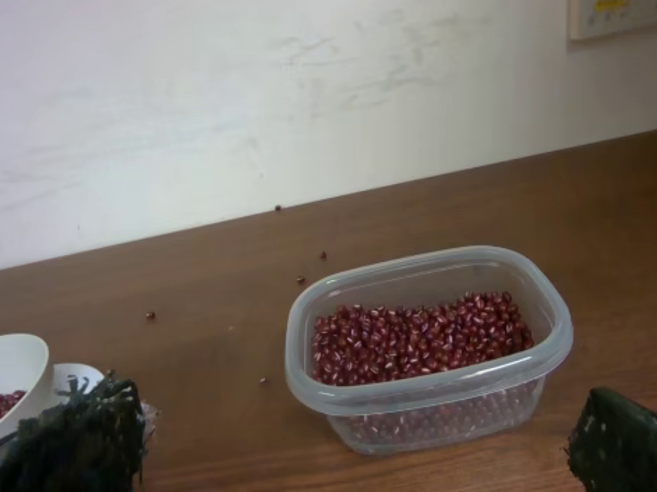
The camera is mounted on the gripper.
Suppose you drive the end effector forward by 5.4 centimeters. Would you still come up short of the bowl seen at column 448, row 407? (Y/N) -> Y
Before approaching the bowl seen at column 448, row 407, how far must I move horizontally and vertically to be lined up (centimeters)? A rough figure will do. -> right: 4 centimeters, down: 11 centimeters
